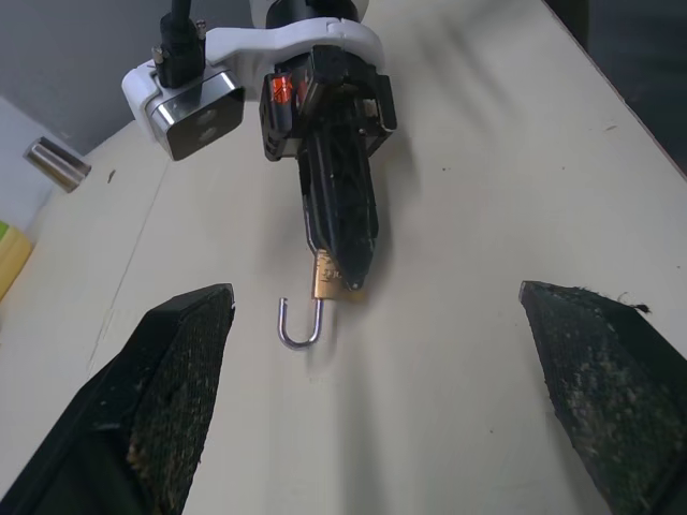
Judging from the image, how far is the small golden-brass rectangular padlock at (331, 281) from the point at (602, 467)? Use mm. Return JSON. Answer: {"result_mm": 134}
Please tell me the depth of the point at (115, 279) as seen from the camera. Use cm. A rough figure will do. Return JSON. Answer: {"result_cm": 36}
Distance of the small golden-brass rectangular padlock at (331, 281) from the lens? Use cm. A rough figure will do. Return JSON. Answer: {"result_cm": 19}
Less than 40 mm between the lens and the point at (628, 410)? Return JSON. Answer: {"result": false}
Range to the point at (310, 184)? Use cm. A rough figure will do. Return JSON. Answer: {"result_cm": 19}
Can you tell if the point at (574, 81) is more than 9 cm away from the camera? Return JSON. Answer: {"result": true}
